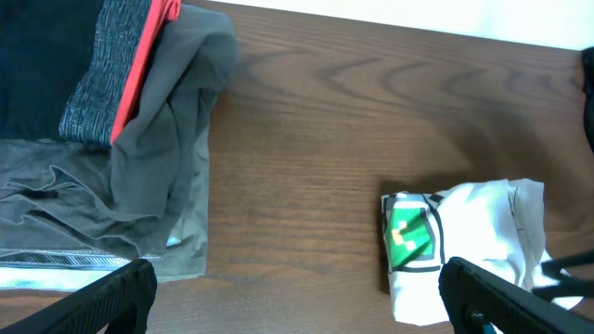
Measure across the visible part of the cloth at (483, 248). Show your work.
Actual span ≈ 16.8 cm
Endpoints: (389, 261), (544, 241)
Span in the image = √((544 - 389)² + (261 - 241)²) = 156 px
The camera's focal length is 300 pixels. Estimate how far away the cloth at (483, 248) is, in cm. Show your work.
Distance = focal length × actual span / span in the image = 300 × 16.8 / 156 = 32.3 cm
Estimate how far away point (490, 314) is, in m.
0.073
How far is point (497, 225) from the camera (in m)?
0.332
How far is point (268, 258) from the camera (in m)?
0.322
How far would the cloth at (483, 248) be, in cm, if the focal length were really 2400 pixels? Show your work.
Distance = focal length × actual span / span in the image = 2400 × 16.8 / 156 = 258.5 cm
